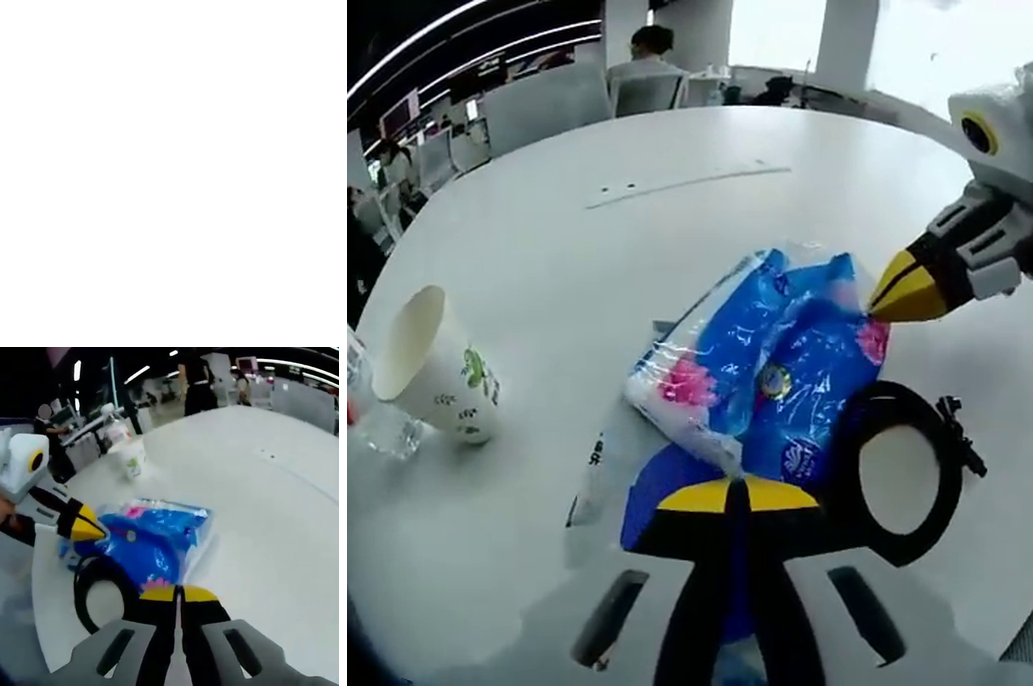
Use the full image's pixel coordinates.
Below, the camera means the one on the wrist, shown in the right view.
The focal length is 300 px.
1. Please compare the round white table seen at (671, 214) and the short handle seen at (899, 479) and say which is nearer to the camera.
short handle
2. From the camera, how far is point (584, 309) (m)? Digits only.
0.214
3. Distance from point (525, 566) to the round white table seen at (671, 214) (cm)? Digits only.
31.1
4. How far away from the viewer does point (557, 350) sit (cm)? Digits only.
19.3
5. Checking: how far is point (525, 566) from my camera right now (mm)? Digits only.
110
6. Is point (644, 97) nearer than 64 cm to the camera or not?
No
